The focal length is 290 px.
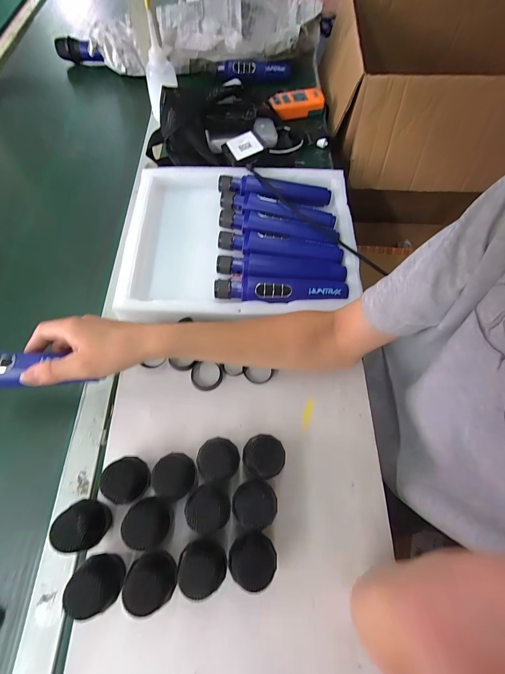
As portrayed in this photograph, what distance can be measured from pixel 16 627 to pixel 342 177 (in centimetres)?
73.4

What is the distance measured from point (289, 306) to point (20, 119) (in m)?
0.866

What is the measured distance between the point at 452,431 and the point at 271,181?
0.451m

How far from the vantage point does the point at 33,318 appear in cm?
53.1

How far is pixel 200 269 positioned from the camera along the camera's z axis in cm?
51.0

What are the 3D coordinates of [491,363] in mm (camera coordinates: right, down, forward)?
(219, 25, 268)

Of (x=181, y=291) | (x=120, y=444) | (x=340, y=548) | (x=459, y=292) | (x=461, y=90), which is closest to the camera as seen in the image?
(x=459, y=292)

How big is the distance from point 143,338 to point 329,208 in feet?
1.247

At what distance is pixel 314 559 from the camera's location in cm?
31.8

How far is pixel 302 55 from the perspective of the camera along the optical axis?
0.740 meters

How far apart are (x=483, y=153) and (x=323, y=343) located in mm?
663

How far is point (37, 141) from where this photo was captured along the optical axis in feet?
2.451

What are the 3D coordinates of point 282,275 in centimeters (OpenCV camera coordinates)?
(4.4, -8.8, 42.3)

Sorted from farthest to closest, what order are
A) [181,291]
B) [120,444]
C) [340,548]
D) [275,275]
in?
[181,291]
[275,275]
[120,444]
[340,548]

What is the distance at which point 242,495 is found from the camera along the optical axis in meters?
0.301

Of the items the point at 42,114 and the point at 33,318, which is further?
the point at 42,114

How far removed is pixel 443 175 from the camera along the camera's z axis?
0.665m

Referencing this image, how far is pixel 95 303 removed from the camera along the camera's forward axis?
0.604m

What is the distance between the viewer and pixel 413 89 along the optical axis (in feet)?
1.828

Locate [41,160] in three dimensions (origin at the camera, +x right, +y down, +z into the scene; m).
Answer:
(-0.544, -0.453, 0.749)

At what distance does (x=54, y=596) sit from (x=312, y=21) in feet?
3.642

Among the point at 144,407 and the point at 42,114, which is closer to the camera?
the point at 144,407
